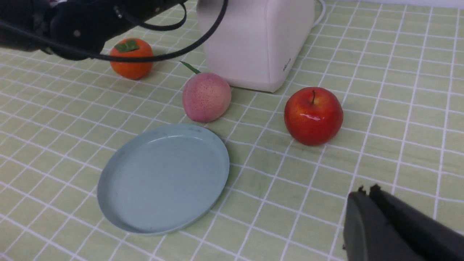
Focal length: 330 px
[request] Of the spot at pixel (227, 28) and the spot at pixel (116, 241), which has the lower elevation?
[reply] The spot at pixel (116, 241)
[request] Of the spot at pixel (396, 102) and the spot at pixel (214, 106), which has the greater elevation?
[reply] The spot at pixel (214, 106)
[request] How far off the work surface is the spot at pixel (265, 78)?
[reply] 2.1 inches
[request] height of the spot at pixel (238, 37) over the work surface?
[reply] 4.9 inches
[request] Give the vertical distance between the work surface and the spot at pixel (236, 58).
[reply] 3.4 inches
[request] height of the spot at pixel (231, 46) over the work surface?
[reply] 4.2 inches
